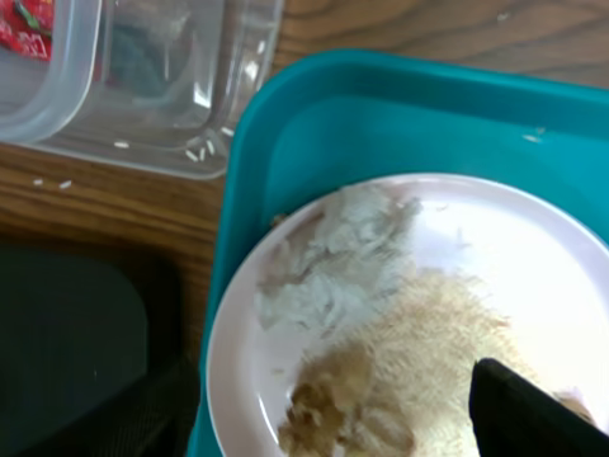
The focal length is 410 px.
farther from camera (the surface at (505, 337) vs the surface at (159, 189)): The surface at (159, 189)
the surface at (565, 397) depth (from camera): 17 centimetres
the surface at (552, 432) distance to camera: 6 centimetres
viewer distance to the surface at (484, 123): 17 centimetres
the surface at (542, 274)-the surface at (126, 404) closer to camera: The surface at (126, 404)
the surface at (565, 397) to the surface at (542, 274) dist: 6 centimetres
